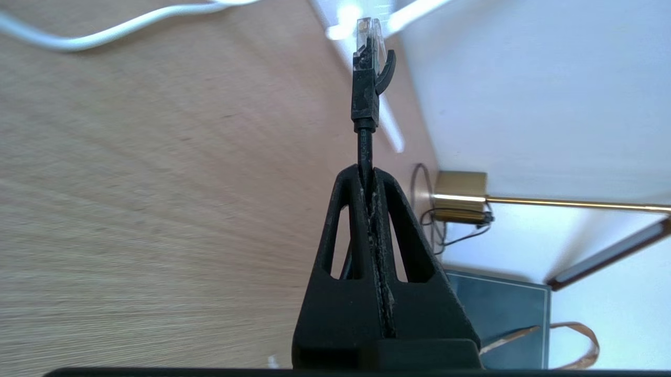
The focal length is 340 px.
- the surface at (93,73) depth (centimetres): 12
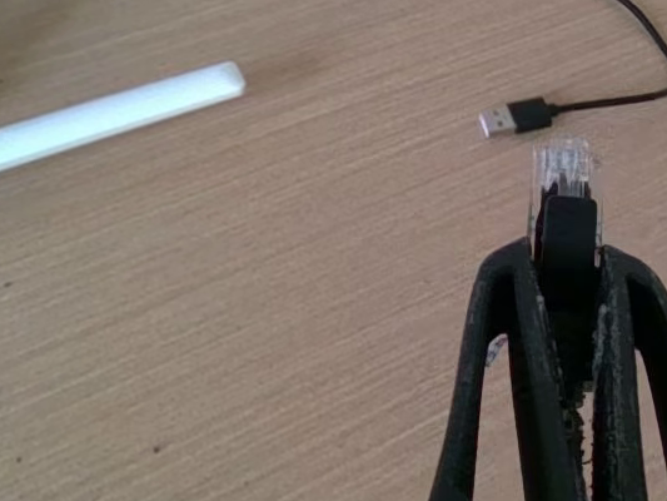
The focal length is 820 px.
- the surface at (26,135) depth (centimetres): 31
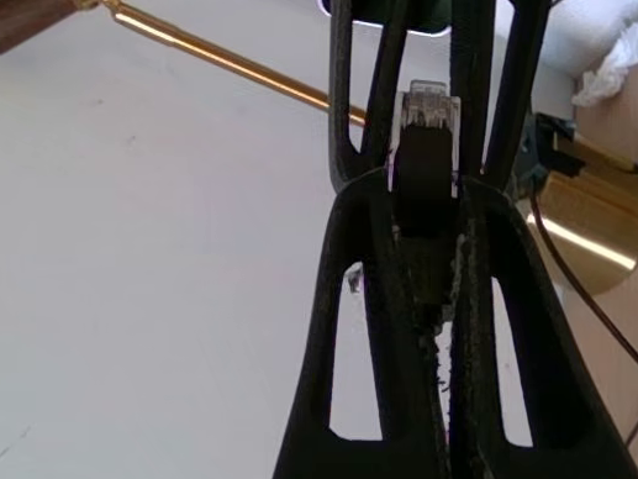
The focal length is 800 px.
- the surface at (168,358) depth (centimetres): 54
